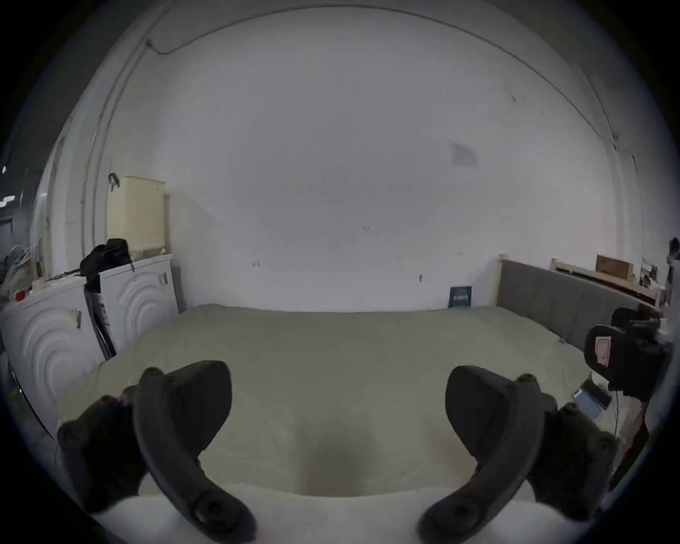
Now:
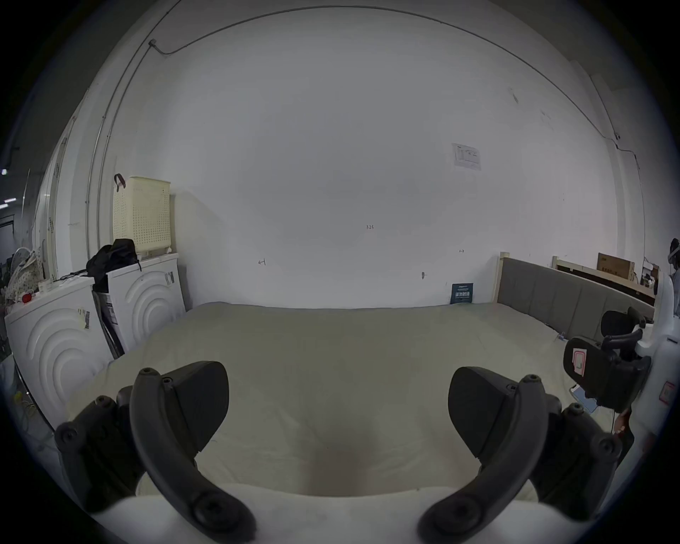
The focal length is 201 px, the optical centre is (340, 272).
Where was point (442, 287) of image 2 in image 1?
[440, 290]
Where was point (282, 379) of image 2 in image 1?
[274, 385]
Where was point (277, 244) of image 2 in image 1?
[271, 246]
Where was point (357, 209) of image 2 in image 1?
[353, 210]
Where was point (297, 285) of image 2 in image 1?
[292, 288]
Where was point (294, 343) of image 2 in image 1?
[287, 347]
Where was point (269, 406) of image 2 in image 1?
[259, 414]
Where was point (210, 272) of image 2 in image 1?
[204, 273]
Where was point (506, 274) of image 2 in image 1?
[506, 276]
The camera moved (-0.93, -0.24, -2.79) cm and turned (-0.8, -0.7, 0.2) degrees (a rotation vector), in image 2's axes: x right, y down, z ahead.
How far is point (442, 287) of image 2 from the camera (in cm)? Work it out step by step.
Match in image 1: (440, 290)
Lens distortion: too large to triangulate
Estimated depth ≈ 116.6 cm
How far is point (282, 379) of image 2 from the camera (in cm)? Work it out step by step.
Match in image 1: (274, 385)
Lens distortion: too large to triangulate
Estimated depth ≈ 53.7 cm
